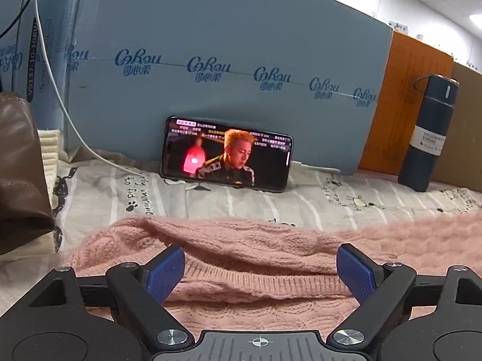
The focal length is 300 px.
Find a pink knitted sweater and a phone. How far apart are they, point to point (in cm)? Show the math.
Pink knitted sweater: pixel (252, 275), depth ≈ 18.8 cm
Phone: pixel (199, 150), depth ≈ 35.3 cm
Gap across the image ≈ 11.7 cm
Depth gap = 35.3 - 18.8 = 16.5 cm
Total distance = sqrt(gap across the image^2 + depth gap^2) = sqrt(11.7^2 + 16.5^2) = 20.2 cm
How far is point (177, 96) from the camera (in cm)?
34.2
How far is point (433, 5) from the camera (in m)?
3.52
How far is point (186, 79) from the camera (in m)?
0.34
